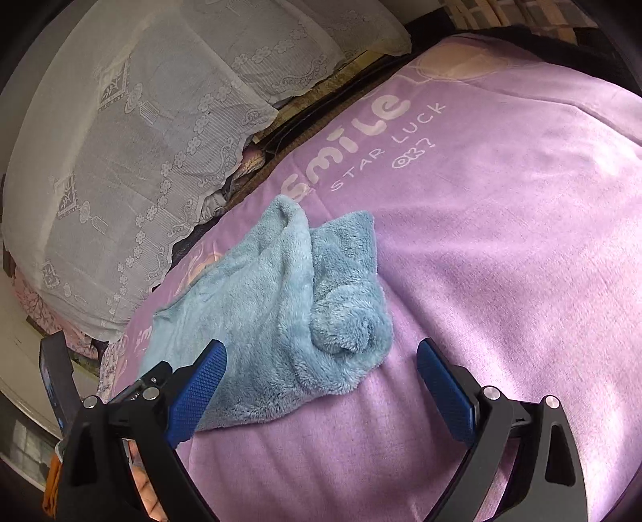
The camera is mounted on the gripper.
When you look at this photo, can you tell me which of the two, the surface at (x=410, y=229) or the surface at (x=316, y=102), is positioned farther away from the camera that took it?
=> The surface at (x=316, y=102) is further.
Tell me the distance from the camera to the surface at (x=456, y=292).
=> The camera is 11.9 cm from the surface at (x=456, y=292).
is the surface at (x=289, y=245) further away than 8 cm from cam
(yes/no)
=> yes
Is it the surface at (x=380, y=371) or the surface at (x=448, y=131) that's closer to the camera?
=> The surface at (x=380, y=371) is nearer the lens.
What's the camera's distance to the surface at (x=447, y=162)?
=> Maybe 18.9 cm.
How much distance lies between the surface at (x=456, y=292) and the surface at (x=447, y=162), point to point?
=> approx 13.6 cm
